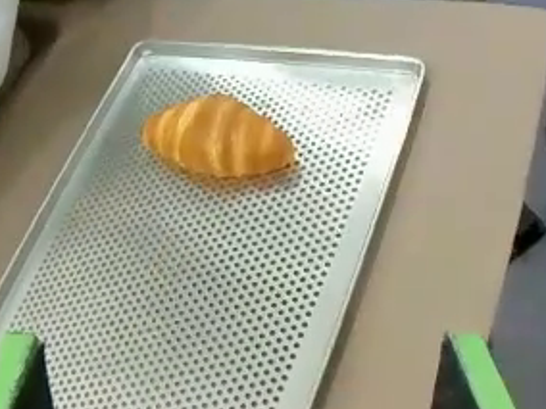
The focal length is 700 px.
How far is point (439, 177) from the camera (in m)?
0.513
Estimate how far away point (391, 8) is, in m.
0.630
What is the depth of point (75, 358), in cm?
53.2
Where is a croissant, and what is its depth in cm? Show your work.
Location: (208, 135)
Opposite edges: (218, 95), (218, 177)
Apparent size = 177 - 95 = 82 px
Physical size ~ 6.8 cm
Depth = focal length * physical size / apparent size = 700 * 6.8 / 82 = 58.0 cm
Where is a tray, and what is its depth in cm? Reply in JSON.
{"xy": [183, 298], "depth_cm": 53.1}
